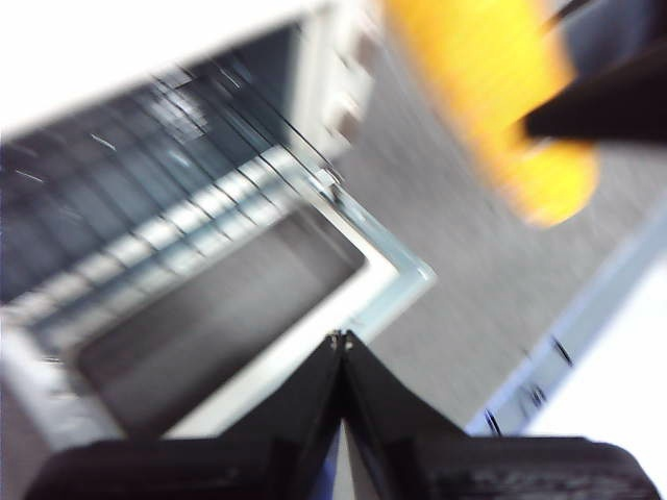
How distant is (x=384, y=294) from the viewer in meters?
0.388

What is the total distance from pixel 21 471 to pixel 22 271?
5.40 inches

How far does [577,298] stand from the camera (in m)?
0.474

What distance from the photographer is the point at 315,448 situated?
83mm

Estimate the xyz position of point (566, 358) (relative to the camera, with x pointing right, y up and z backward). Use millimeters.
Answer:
(208, -100, -440)

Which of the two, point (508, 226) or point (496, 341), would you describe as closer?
point (496, 341)

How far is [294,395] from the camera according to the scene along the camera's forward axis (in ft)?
0.303

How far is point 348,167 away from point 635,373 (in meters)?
0.342

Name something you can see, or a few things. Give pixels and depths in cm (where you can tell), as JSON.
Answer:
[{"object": "corn", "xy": [490, 83]}, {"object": "open door", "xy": [313, 302], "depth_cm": 42.1}]

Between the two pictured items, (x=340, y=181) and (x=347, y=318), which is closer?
(x=347, y=318)

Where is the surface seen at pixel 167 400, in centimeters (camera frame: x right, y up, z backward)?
(-13.1, -11.3, -35.8)

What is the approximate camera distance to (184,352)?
379 mm

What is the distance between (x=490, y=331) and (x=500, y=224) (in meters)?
0.128

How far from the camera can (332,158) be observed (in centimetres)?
50.9

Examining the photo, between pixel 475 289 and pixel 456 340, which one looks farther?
pixel 475 289

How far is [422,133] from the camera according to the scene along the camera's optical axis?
0.555 m

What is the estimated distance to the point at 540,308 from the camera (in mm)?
459

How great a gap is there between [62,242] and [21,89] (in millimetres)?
164
